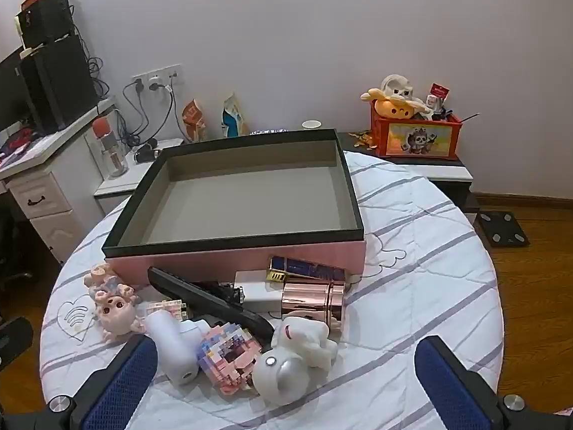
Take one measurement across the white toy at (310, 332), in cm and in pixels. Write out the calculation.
Actual size: about 3.1 cm
Edge pixels: (299, 356), (317, 320)
Size in the image = sqrt((317 - 299)^2 + (356 - 320)^2) = 40 px
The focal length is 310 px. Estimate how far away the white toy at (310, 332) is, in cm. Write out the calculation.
Distance = focal length * actual size / size in the image = 310 * 3.1 / 40 = 24.0 cm
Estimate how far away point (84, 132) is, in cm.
99.6
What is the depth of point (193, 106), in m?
1.17
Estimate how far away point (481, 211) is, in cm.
139.0
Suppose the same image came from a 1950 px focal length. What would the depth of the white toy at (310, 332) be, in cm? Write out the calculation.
Distance = focal length * actual size / size in the image = 1950 * 3.1 / 40 = 151.1 cm
